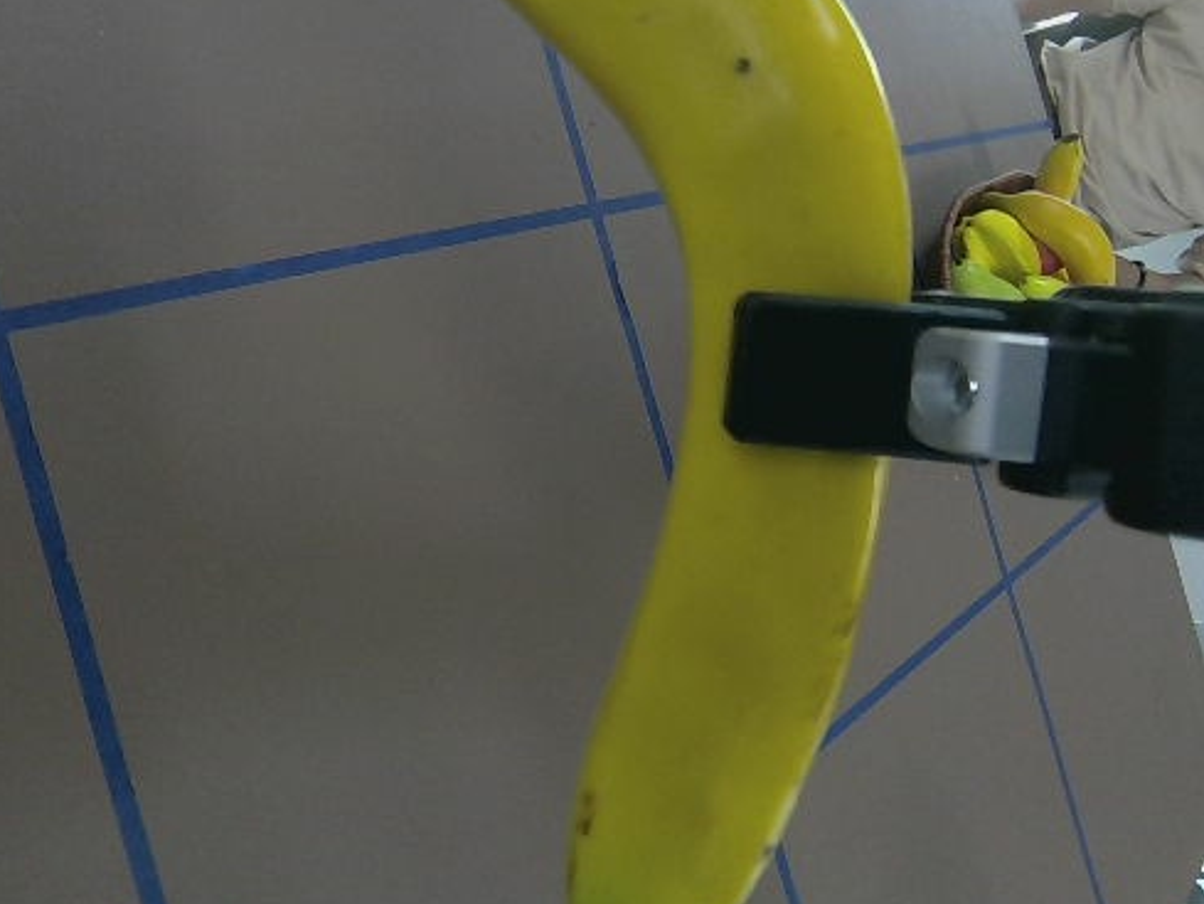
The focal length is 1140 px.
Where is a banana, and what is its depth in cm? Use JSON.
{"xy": [1047, 217], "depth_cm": 101.3}
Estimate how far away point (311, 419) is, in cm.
57.4
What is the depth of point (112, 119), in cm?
53.3
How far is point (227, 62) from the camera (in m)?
0.581
